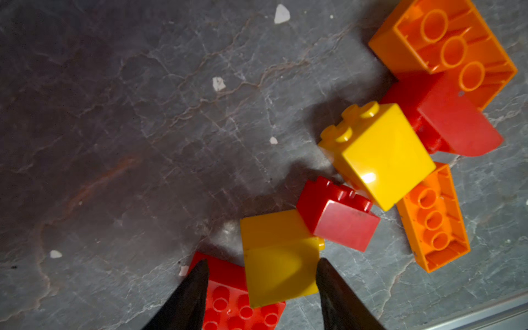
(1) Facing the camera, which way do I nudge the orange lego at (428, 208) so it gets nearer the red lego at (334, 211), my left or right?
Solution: Right.
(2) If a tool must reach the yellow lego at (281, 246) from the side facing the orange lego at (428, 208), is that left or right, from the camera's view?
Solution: Right.
